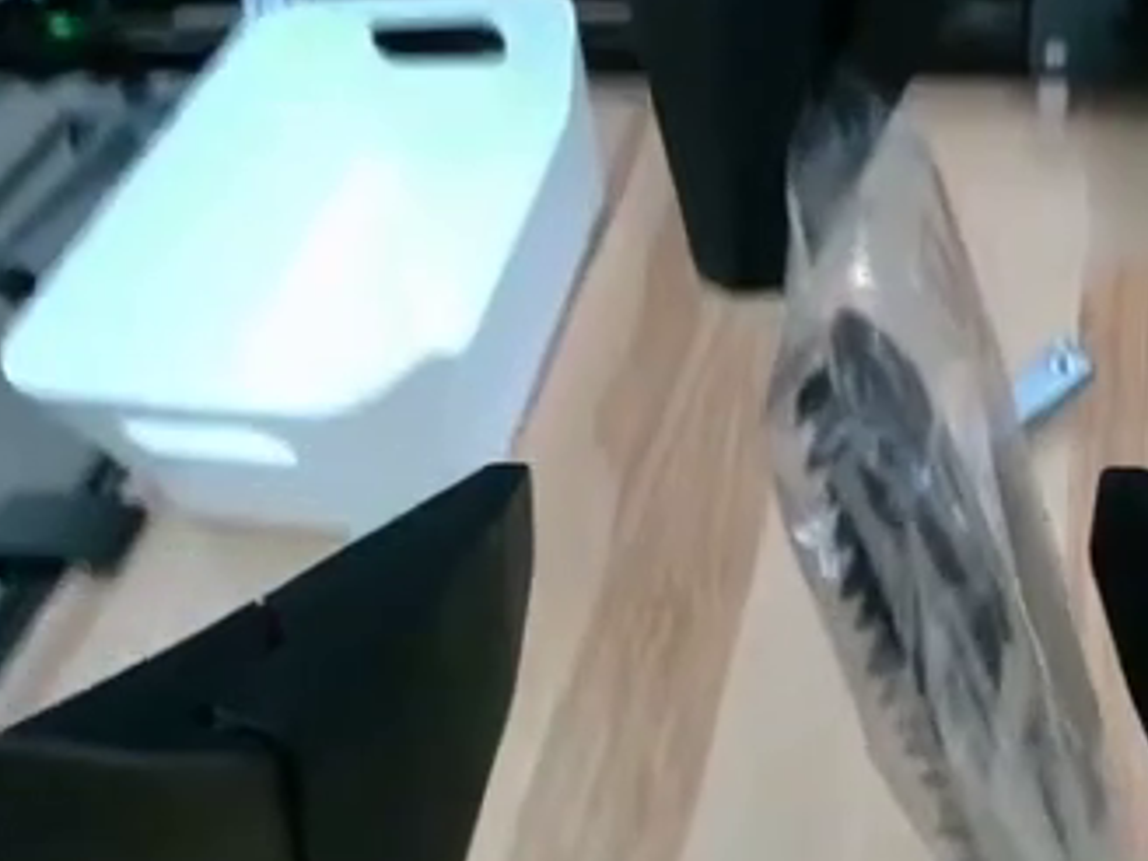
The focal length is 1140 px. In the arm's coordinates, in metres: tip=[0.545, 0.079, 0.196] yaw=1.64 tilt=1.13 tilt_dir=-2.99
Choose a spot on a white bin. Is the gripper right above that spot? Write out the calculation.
White bin: pixel (281, 330)
Spot straight below the gripper: (819, 512)
Gap right in the image ≈ -0.208 m
Gap up in the image ≈ 0.230 m
Image right, in the arm's axes = (cos(yaw), sin(yaw)) = (cos(1.64), sin(1.64)) = (-0.069, 0.998)
Image up, in the arm's axes = (-sin(yaw), cos(yaw)) = (-0.998, -0.069)
Move = gap right * image right + gap up * image up = -0.208 * (-0.069, 0.998) + 0.230 * (-0.998, -0.069) = (-0.215, -0.223) m
Goal = tip + move = (0.545, 0.079) + (-0.215, -0.223) = (0.330, -0.144) m
Distance to move = sqrt((-0.215)^2 + (-0.223)^2) = 0.310 m
Lined up (within 0.02 m)? 0.310 >= 0.02, so no
